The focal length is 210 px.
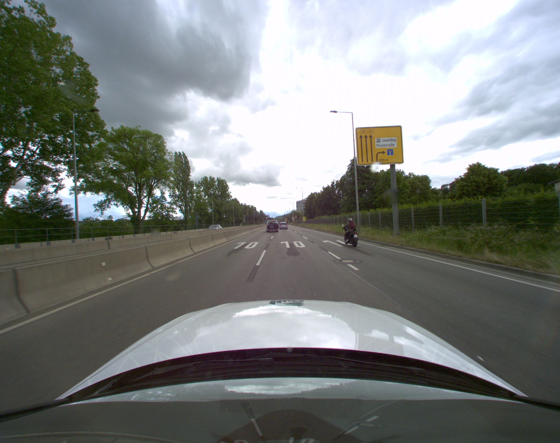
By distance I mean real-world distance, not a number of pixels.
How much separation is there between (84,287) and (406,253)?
1080 cm

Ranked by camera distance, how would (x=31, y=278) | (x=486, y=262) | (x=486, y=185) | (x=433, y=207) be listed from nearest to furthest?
1. (x=31, y=278)
2. (x=486, y=262)
3. (x=433, y=207)
4. (x=486, y=185)

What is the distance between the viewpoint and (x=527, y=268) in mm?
5436

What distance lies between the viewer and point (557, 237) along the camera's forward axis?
7.45 metres

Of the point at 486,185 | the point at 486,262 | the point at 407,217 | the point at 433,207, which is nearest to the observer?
the point at 486,262

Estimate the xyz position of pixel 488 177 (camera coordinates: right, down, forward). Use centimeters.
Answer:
(3241, -672, 3316)

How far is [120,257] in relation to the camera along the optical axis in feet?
19.8

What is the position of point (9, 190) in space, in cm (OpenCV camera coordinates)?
(-2117, -231, 1619)

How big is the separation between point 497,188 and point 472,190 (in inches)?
123

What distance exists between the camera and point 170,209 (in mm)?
43969

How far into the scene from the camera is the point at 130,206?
103 ft

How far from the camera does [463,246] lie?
8.33m

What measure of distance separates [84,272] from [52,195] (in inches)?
943

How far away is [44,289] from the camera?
402 centimetres

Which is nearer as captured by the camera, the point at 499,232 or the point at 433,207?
the point at 499,232

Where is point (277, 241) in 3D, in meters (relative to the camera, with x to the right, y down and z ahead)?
(-0.51, 1.66, 16.69)

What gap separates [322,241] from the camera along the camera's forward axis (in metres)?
15.5

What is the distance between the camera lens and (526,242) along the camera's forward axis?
6875mm

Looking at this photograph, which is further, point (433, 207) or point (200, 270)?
point (433, 207)

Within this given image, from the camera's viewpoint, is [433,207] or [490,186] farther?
[490,186]

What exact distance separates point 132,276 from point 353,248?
9754mm

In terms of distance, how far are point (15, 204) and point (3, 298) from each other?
99.1ft

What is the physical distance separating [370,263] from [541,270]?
402cm
